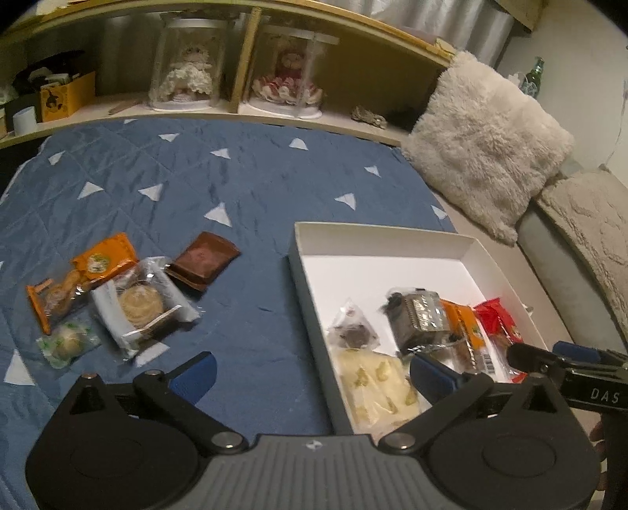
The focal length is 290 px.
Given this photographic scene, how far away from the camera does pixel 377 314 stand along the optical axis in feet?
1.10

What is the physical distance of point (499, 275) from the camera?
1.294ft

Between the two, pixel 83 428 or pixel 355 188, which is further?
pixel 355 188

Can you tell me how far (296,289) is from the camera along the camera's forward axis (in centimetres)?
33.1

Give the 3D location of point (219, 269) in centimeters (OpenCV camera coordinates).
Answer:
(-10.2, -1.8, 30.9)

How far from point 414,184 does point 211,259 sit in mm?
452

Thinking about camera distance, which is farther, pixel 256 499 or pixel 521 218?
pixel 521 218

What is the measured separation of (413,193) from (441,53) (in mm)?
390

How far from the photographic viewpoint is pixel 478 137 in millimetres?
493

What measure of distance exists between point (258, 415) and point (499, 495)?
22.3cm

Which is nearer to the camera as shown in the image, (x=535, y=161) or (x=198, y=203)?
(x=198, y=203)

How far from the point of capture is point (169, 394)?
7.5 centimetres

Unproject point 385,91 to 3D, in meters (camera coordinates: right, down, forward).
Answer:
(0.235, -0.638, 0.784)

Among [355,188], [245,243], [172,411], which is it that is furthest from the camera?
[355,188]

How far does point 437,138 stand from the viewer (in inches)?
21.82

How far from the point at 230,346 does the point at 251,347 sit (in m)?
0.02

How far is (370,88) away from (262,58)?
0.40 meters

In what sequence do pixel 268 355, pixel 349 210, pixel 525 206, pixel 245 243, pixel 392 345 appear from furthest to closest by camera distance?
pixel 525 206 → pixel 349 210 → pixel 245 243 → pixel 392 345 → pixel 268 355

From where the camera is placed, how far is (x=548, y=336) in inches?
17.31

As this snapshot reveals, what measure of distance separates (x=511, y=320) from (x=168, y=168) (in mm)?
554

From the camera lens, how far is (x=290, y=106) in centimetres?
58.0

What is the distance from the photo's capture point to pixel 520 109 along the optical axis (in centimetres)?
43.3

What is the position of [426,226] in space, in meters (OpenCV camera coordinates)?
(0.201, -0.106, 0.484)
